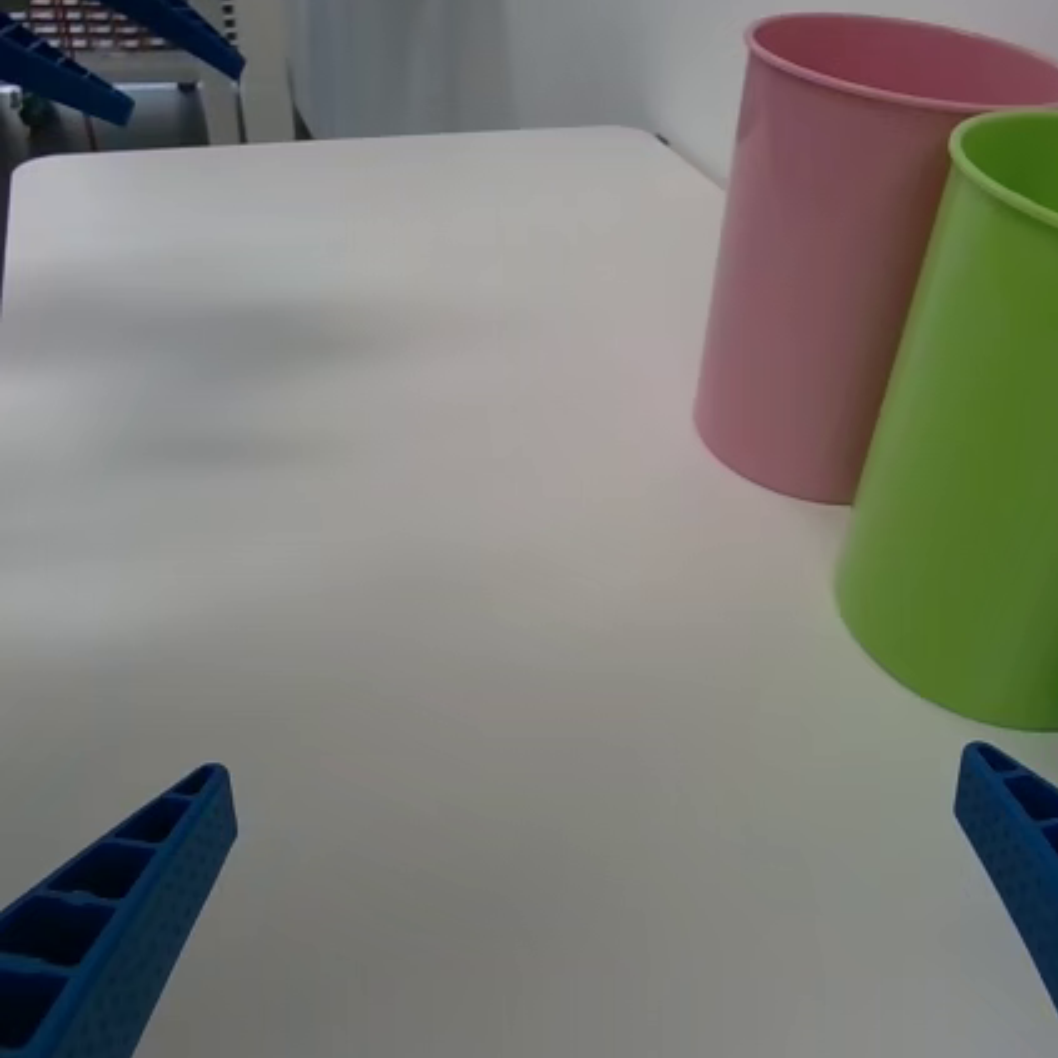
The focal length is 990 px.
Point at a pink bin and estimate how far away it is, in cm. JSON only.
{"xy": [849, 263], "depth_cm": 46.6}
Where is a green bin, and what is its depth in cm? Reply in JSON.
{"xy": [1039, 421], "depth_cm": 34.7}
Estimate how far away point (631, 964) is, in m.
0.335
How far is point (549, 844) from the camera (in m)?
0.369
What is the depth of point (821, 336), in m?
0.493
